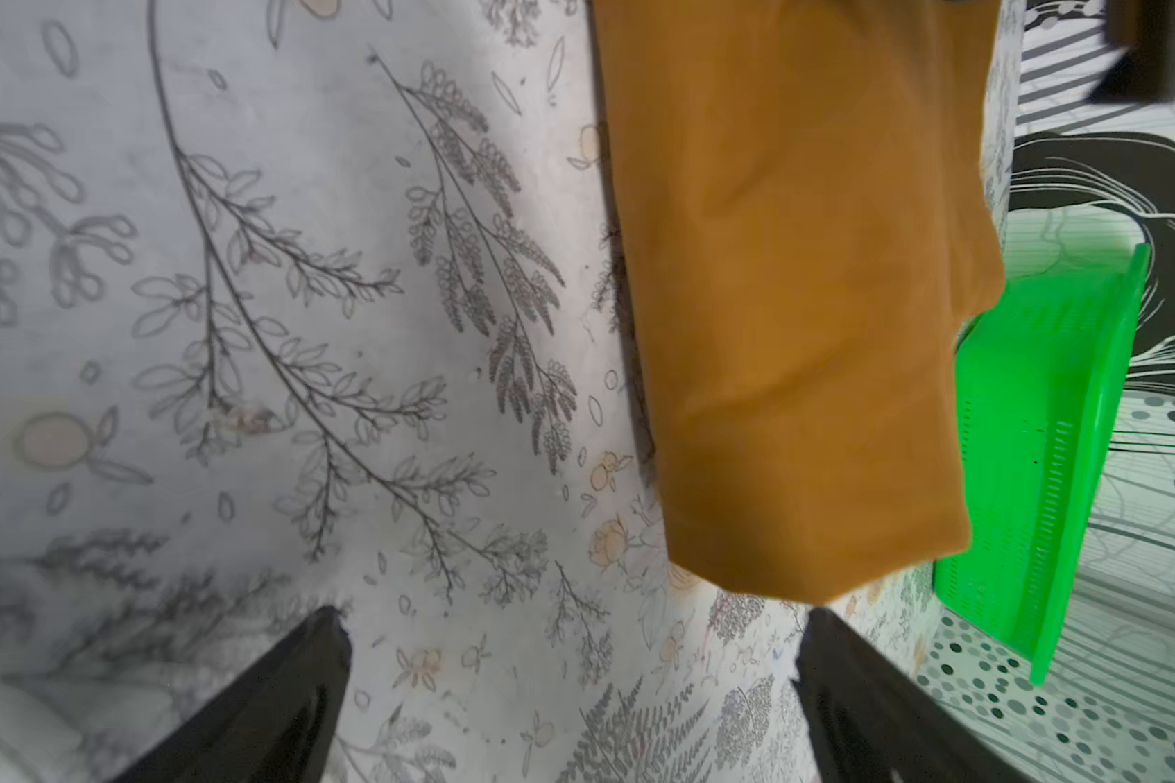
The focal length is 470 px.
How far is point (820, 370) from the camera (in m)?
0.121
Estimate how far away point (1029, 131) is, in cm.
47.4
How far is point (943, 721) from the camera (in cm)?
6.5
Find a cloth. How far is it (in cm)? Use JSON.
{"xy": [794, 76], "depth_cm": 12.3}
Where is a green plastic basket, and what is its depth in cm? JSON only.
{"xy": [1044, 354], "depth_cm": 36.4}
